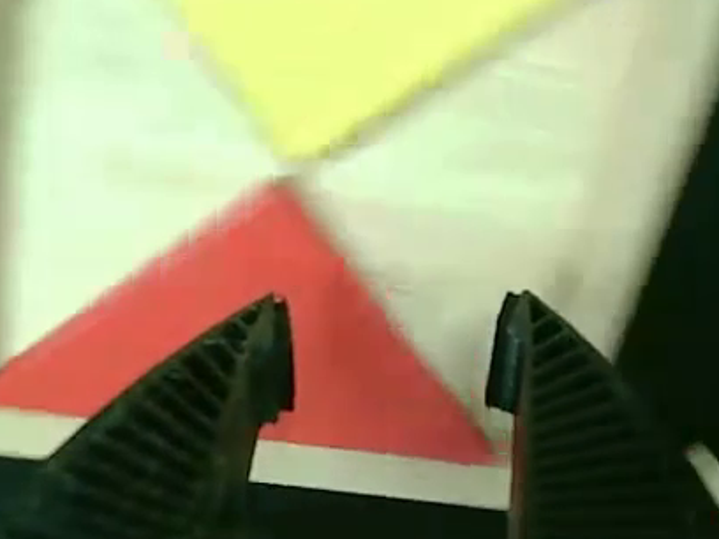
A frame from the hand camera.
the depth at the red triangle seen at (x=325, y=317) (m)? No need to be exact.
It's about 0.14 m away.
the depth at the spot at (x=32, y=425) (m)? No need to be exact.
It's about 0.15 m away.
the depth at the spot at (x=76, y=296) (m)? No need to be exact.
It's about 0.14 m away.
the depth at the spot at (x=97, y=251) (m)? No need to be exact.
It's about 0.14 m away.
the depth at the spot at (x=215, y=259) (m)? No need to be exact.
It's about 0.14 m away.
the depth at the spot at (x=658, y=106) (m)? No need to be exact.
It's about 0.13 m away.
